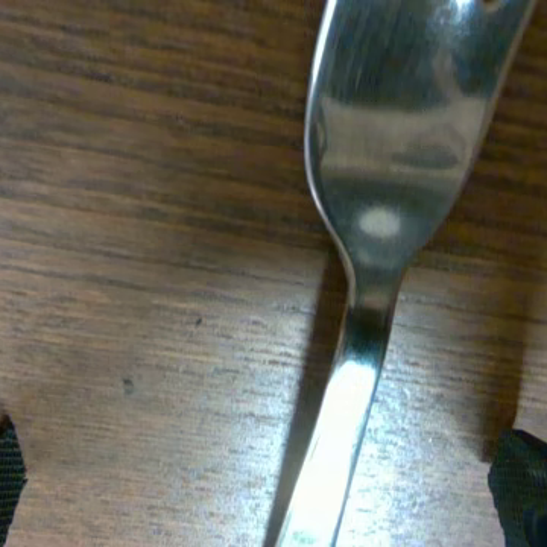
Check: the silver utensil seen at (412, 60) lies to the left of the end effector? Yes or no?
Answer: No
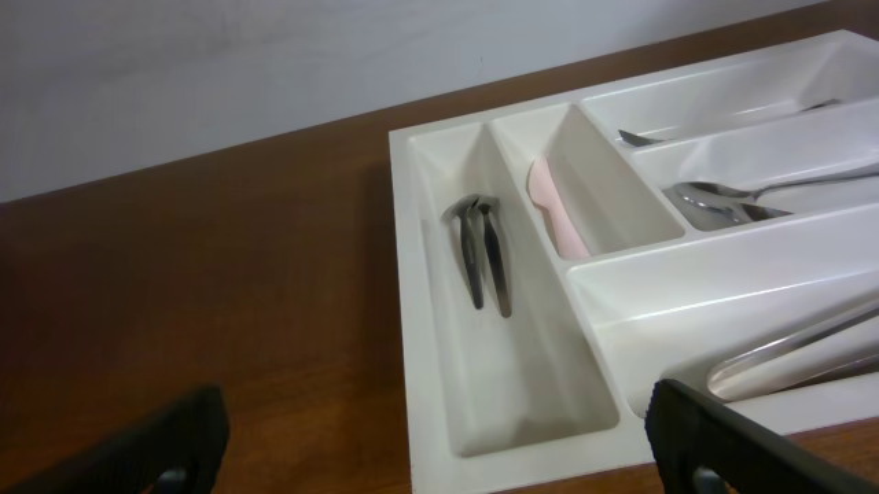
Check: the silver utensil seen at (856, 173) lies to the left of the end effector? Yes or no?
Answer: No
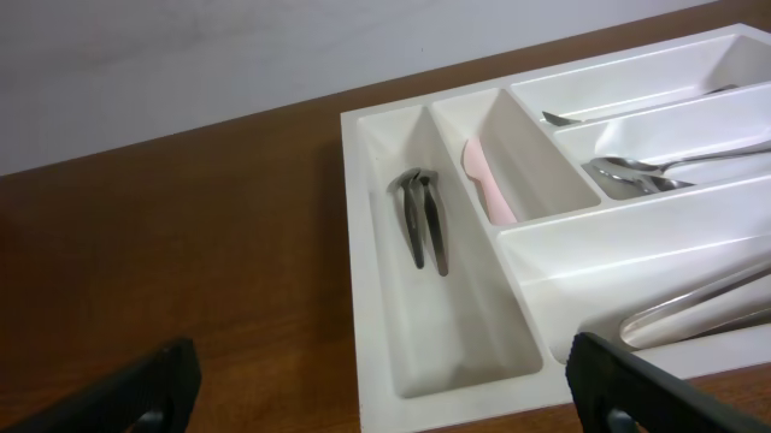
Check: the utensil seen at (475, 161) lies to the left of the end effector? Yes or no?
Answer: No
